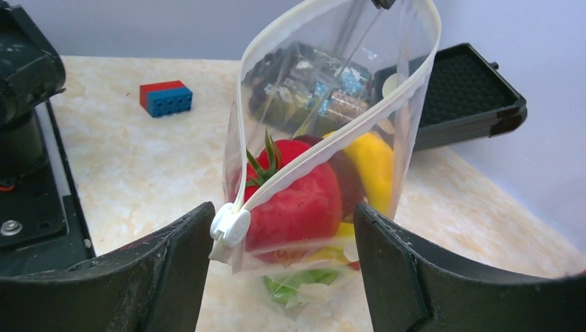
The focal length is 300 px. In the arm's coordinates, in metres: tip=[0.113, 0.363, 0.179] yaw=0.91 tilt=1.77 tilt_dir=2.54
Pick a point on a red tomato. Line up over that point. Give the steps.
Red tomato: at (298, 218)
Going straight down, the gripper lands at: (285, 209)
Gap right in the picture ≈ 0.013 m
Gap up in the picture ≈ 0.010 m, ignoring height (the point only appears below the landing spot because of the viewpoint)
Picture right, in the arm's axes = (cos(yaw), sin(yaw)) = (cos(0.91), sin(0.91)) = (0.614, 0.790)
Picture up, in the arm's axes = (-sin(yaw), cos(yaw)) = (-0.790, 0.614)
Move = gap right × picture right + gap up × picture up = 0.013 × (0.614, 0.790) + 0.010 × (-0.790, 0.614) = (0.000, 0.016) m
Goal = tip + move = (0.113, 0.363) + (0.000, 0.016) = (0.113, 0.379) m
Distance to move = √(0.000² + 0.016²) = 0.016 m
Lined up before moving (within 0.02 m)? 0.016 < 0.02, so yes
